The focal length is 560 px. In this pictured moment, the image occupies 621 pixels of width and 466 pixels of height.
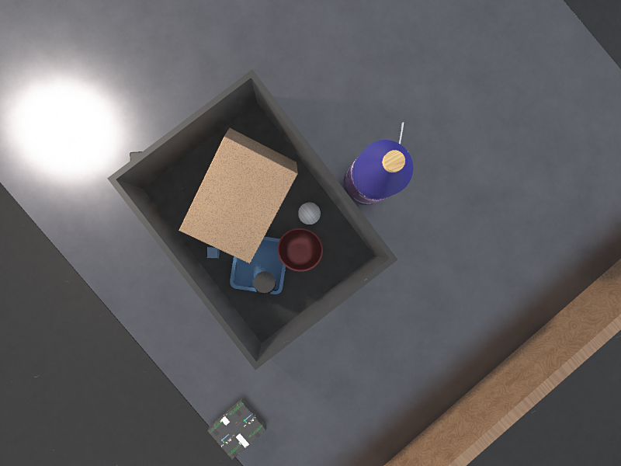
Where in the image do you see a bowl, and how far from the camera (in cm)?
(300,249), 105.9 cm

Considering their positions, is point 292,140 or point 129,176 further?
point 292,140

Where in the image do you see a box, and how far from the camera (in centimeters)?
(239, 196), 93.2 centimeters

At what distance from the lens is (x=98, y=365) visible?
72.24 inches

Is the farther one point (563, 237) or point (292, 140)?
point (563, 237)

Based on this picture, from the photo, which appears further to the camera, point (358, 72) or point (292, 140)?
point (358, 72)

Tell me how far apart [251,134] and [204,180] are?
0.695 ft

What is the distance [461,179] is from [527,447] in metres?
1.21

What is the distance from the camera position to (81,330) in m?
1.83

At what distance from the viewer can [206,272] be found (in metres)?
1.07

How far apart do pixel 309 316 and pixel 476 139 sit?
491 mm

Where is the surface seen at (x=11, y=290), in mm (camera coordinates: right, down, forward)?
(-981, 187, 1828)

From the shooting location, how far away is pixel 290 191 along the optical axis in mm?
1096

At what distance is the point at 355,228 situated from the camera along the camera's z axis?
1.08 metres

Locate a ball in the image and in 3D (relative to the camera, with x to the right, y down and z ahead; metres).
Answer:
(309, 213), at (-0.002, -0.037, 1.054)

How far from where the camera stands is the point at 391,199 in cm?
110.6

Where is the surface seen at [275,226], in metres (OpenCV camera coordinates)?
(-0.068, -0.013, 1.094)

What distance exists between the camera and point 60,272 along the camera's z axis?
6.017 ft

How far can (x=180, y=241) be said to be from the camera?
3.465 ft

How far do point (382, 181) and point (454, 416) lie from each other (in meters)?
0.51
